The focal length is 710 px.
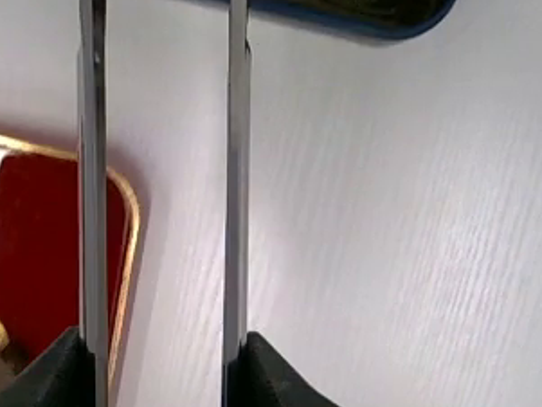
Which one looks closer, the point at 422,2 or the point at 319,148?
the point at 422,2

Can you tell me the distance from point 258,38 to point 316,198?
0.076 meters

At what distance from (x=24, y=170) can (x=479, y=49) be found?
211 mm

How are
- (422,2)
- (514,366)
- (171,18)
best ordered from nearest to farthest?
(422,2), (171,18), (514,366)

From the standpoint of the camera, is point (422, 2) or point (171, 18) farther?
point (171, 18)

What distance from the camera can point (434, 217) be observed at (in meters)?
0.330

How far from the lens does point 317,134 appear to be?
325 mm

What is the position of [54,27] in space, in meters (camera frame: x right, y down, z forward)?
(-0.099, -0.081, 0.320)

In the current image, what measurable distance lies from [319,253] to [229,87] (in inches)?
3.41

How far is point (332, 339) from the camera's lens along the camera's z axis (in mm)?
342

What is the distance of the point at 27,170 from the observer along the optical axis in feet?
1.081

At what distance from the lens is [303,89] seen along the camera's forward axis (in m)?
0.321

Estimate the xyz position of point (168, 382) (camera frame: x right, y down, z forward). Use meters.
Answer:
(-0.052, 0.091, 0.349)

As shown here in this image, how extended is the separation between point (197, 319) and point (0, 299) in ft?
0.332

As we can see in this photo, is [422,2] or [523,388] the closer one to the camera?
[422,2]

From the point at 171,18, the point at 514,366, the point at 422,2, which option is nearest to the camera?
the point at 422,2

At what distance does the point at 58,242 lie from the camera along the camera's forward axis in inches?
13.23

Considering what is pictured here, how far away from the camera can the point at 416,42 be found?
1.037 ft

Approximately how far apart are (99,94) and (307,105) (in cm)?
9.5

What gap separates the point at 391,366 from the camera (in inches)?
13.50

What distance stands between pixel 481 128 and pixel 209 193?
12.2cm

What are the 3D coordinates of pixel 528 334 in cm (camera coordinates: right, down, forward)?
(11.7, 6.1, 33.7)

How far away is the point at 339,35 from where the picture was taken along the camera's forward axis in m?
0.317
